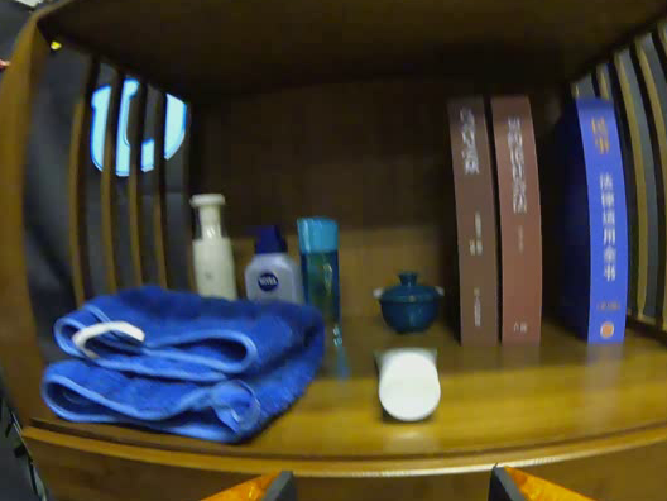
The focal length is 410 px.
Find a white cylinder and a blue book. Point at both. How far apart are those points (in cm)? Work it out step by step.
White cylinder: at (408, 373), depth ≈ 23.2 cm
Blue book: at (581, 167), depth ≈ 33.2 cm
Gap across the image ≈ 25.3 cm
Depth gap = 33.2 - 23.2 = 10.0 cm
Distance = sqrt(gap across the image^2 + depth gap^2) = sqrt(25.3^2 + 10.0^2) = 27.2 cm
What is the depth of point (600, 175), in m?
0.32
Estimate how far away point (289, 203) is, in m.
0.51
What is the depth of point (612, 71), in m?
0.34
